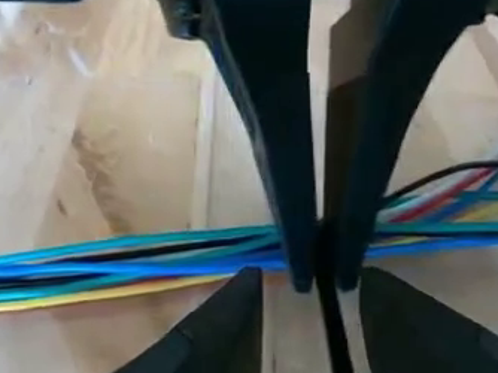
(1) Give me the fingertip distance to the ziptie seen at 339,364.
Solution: 2.9 cm
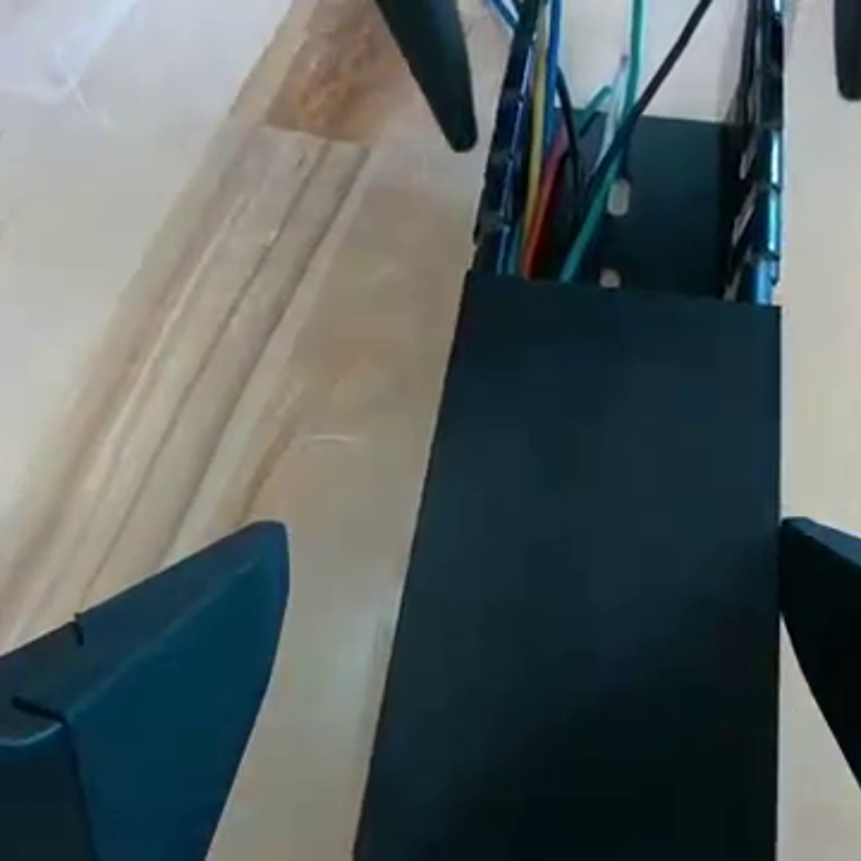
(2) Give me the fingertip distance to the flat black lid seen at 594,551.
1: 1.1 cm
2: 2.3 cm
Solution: 1: 1.1 cm
